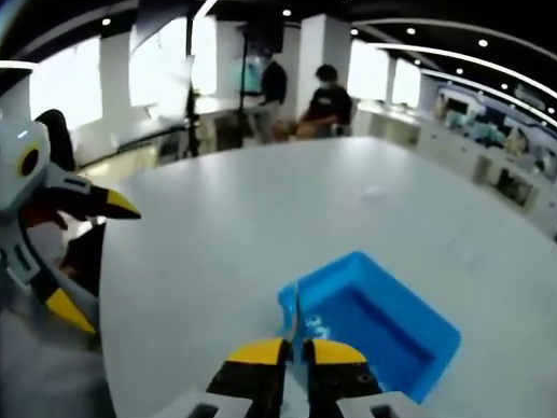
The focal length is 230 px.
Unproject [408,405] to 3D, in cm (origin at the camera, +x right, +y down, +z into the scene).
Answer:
(3.8, 5.8, 4.0)

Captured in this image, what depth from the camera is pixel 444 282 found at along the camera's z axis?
277 millimetres

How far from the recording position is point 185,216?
1.379ft

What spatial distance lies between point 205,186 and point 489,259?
66.5 centimetres

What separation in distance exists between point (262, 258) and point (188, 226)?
158 mm

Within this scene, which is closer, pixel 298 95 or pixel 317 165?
pixel 317 165

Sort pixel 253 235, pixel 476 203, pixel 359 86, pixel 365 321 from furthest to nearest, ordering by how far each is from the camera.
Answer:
pixel 359 86
pixel 476 203
pixel 253 235
pixel 365 321

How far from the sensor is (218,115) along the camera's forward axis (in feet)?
6.051

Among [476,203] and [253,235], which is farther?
[476,203]

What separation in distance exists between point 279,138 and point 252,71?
0.843 m

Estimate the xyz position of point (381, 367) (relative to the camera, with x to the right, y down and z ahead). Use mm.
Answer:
(107, 166, 179)

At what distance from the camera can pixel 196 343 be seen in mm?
209

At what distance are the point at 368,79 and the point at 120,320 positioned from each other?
206.53 inches

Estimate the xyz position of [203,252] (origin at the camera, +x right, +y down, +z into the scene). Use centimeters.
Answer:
(-11.7, 6.6, 33.6)

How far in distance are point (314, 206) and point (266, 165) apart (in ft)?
0.804

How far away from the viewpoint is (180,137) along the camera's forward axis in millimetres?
1857

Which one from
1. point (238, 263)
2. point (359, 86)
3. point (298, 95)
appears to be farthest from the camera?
point (359, 86)

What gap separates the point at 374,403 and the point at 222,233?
1.169 ft

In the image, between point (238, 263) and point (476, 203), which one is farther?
point (476, 203)

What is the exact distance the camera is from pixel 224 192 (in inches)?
19.77

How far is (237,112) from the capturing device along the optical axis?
6.165 feet

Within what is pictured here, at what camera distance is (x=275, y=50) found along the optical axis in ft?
4.509

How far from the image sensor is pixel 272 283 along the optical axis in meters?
0.288
